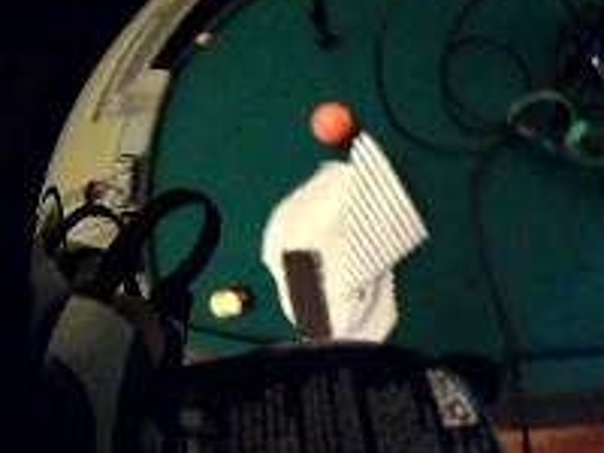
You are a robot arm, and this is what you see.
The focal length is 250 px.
As for point (415, 342) and point (481, 155), the farther away is point (415, 342).
A string stretched from point (258, 312) to point (517, 209) would measure 51.8 centimetres.
The nearer to the camera, of point (391, 321) and point (508, 98), is point (508, 98).
Relative to the camera, point (212, 191) sits at a depth of 60.2 centimetres.
In camera coordinates, point (517, 209) has a depth of 20.9 centimetres.
Point (258, 312) sits 53.2 centimetres from the camera.
